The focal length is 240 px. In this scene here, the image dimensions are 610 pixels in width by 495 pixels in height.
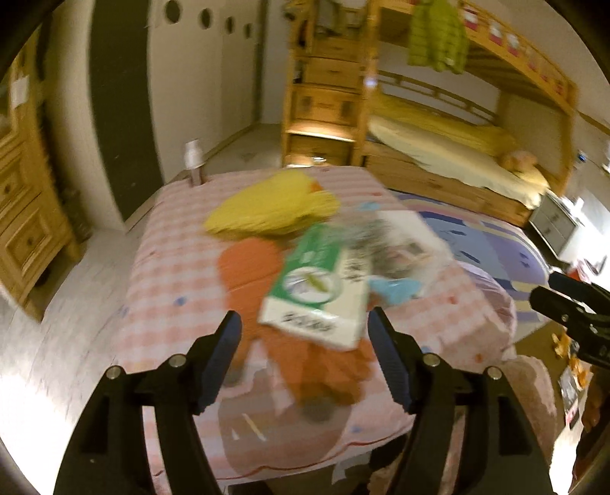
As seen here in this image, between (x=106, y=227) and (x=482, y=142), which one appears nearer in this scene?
(x=106, y=227)

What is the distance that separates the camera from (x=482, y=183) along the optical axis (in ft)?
3.808

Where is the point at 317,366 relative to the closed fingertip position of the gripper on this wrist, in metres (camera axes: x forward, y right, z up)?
(0.045, 0.011, -0.053)

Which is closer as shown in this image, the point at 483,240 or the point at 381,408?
the point at 381,408

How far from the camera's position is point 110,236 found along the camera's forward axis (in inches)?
34.49

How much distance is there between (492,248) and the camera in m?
1.047

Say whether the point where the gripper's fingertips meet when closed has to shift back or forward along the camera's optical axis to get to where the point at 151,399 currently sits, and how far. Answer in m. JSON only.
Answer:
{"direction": "back", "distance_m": 0.073}

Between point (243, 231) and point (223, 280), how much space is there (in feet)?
0.205

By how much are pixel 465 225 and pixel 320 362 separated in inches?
55.83

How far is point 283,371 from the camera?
173 millimetres

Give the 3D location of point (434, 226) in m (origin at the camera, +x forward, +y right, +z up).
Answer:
(1.121, 0.698, 0.167)

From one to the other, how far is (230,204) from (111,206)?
37.53 inches

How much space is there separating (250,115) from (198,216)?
227.7cm

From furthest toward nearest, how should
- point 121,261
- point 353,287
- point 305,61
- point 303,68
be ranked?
point 303,68
point 305,61
point 121,261
point 353,287

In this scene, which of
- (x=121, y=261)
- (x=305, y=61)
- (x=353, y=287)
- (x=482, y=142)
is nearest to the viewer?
(x=353, y=287)

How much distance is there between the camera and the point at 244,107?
186.9 cm

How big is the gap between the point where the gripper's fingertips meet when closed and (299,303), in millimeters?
56

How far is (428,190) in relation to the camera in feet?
4.267

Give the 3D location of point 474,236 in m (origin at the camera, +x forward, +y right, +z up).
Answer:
(1.105, 0.988, 0.123)

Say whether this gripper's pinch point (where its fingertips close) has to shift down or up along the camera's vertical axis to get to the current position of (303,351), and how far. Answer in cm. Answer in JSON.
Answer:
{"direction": "down", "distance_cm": 4.2}

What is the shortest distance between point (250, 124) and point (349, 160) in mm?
1370

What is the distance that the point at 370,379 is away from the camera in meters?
0.176

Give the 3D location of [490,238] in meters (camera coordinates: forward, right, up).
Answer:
(1.118, 1.155, 0.119)

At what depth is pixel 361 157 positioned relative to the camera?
1262 millimetres

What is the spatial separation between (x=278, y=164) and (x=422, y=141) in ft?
3.105

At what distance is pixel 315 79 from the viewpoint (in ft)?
4.916

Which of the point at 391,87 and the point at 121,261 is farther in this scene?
the point at 391,87
